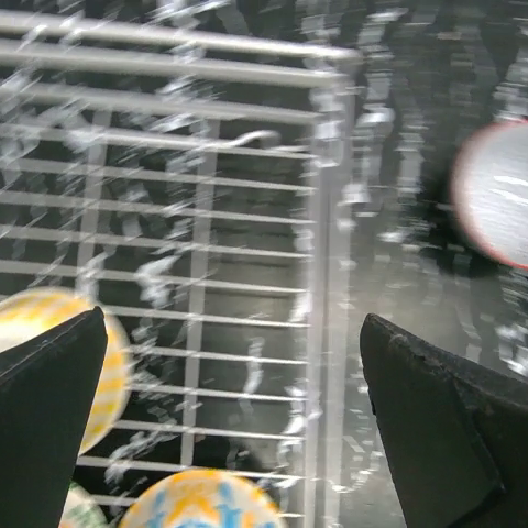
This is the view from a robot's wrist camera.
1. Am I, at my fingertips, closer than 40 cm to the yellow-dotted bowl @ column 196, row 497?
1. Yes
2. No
1. Yes
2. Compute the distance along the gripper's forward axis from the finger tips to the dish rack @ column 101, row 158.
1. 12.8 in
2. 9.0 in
2. 9.0 in
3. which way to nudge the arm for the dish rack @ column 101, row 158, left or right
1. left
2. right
1. left
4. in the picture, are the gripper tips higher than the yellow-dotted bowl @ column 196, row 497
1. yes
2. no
1. yes
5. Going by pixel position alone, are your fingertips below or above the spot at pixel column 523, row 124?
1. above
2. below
2. below
